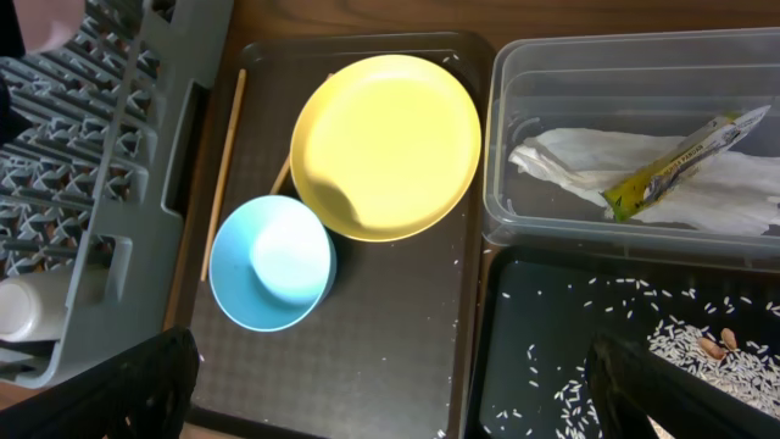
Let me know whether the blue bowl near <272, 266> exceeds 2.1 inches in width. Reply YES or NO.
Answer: YES
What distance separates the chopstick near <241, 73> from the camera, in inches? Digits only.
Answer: 17.7
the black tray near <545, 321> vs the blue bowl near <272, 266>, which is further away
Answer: blue bowl
